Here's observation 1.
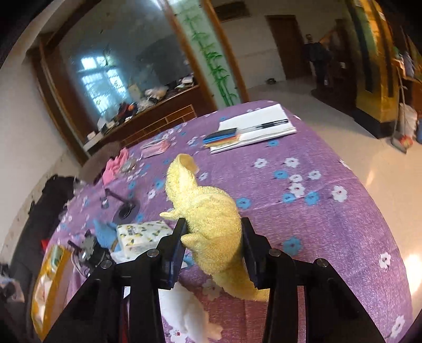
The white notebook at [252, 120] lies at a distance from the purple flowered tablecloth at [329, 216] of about 30.6 cm.
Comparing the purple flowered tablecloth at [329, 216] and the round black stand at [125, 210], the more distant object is the round black stand.
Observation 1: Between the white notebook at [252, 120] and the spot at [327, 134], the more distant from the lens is the spot at [327, 134].
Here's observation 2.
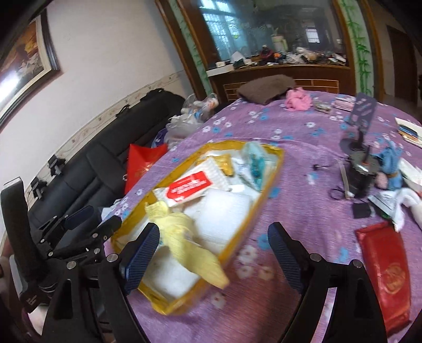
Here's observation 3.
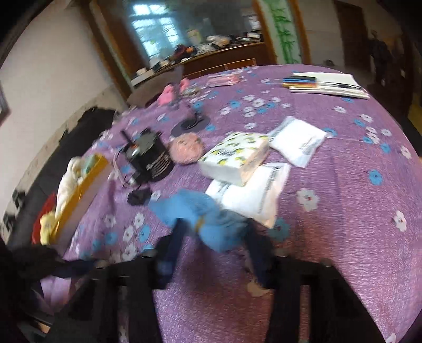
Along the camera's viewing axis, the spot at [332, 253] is 10.2 cm out.
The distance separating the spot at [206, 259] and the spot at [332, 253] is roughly 11.4 cm.
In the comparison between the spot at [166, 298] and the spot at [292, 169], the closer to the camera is the spot at [166, 298].
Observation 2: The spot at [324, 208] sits 19.5 cm from the camera.
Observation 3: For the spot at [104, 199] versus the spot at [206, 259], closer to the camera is the spot at [206, 259].
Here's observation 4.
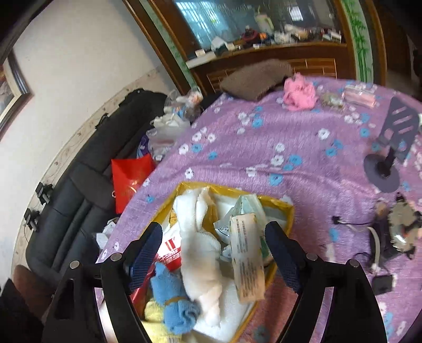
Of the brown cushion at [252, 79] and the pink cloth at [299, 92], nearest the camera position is the pink cloth.
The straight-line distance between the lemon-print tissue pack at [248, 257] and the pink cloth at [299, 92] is 38.4 cm.
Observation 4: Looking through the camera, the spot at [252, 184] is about 24.2 cm away.
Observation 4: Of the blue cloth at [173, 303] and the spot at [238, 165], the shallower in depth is the blue cloth at [173, 303].
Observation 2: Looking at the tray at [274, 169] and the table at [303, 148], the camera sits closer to the tray.
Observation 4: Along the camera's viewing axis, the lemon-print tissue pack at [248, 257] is 13.2 cm out.
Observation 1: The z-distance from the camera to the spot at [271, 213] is 19.6 cm.
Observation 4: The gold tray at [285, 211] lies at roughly 17.1 cm from the camera.
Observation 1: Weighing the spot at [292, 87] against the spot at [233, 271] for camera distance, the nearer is the spot at [233, 271].
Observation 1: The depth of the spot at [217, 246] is 9.7 cm.
